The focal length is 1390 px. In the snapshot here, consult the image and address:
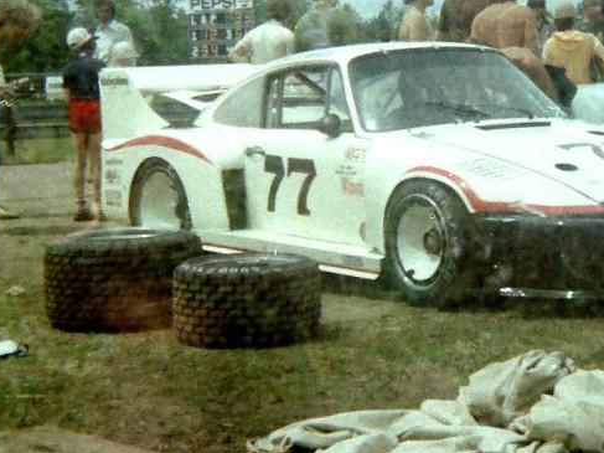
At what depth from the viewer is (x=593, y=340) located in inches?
252

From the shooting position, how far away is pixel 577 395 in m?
4.70

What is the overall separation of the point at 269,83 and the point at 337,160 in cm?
116

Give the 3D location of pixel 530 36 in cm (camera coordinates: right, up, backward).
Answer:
(169, 141, -1027)

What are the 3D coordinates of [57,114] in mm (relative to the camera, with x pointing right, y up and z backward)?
(-6095, 2790, -35021)

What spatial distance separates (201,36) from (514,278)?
7.81 meters

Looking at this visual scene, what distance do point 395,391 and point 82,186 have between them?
731cm

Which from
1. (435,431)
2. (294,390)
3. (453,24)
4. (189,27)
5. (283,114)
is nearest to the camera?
(435,431)

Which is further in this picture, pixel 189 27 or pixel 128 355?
pixel 189 27

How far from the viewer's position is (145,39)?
20.7 metres

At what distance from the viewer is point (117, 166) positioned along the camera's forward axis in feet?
32.7

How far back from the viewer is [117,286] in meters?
7.28

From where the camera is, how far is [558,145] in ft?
24.7

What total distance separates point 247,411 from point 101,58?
779 cm

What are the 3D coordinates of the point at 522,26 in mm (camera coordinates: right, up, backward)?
(1635, 1479, -10245)

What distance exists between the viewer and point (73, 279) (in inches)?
286

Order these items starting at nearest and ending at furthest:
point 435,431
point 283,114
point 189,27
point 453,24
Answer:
point 435,431 < point 283,114 < point 453,24 < point 189,27

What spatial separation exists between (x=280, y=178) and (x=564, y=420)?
14.0 ft

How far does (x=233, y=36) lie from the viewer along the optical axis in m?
13.3

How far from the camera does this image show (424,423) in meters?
4.71

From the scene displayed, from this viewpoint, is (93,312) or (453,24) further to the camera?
(453,24)

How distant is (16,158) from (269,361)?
19.5m

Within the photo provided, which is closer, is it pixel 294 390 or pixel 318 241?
pixel 294 390
